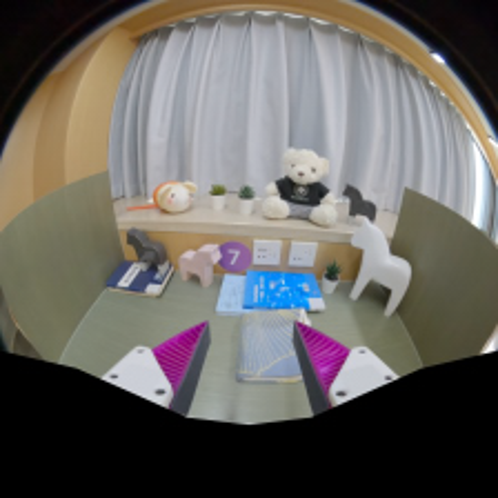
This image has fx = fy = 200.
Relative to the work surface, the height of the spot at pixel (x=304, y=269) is 45 mm.
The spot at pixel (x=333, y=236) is 177 mm above the work surface.
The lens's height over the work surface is 418 mm.
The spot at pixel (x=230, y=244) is 126 mm above the work surface.
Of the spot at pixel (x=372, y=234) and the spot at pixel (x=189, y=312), the spot at pixel (x=189, y=312) is lower.
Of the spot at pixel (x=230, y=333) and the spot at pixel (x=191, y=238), the spot at pixel (x=191, y=238) is higher.
